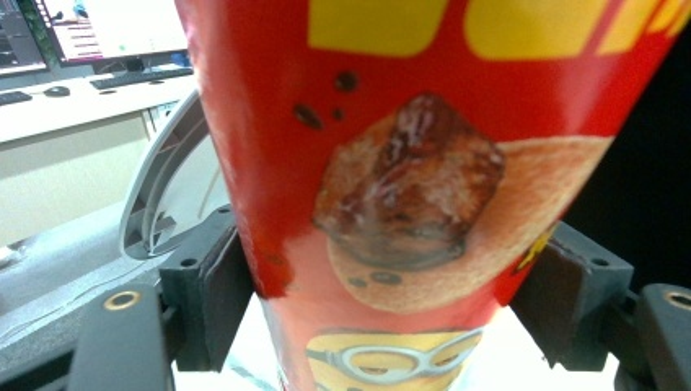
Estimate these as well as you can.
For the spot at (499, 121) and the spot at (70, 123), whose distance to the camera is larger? The spot at (70, 123)
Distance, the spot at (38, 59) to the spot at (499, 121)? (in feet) 6.8 ft
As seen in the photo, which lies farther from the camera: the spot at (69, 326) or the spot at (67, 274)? The spot at (67, 274)
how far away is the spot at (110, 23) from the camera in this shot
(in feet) 5.2 ft
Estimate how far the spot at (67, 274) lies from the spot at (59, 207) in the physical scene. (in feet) 1.5 ft
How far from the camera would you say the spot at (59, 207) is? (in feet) 4.4 ft
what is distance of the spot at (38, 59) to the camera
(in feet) 5.0 ft
